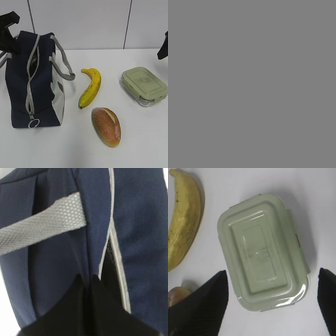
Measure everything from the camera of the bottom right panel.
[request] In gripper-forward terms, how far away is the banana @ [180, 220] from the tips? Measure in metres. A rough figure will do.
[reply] Roughly 0.18 m
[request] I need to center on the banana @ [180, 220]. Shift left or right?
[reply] Left
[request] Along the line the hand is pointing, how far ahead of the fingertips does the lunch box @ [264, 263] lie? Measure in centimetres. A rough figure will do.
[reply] Roughly 9 cm
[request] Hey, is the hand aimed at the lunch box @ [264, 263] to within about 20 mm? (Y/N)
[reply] N
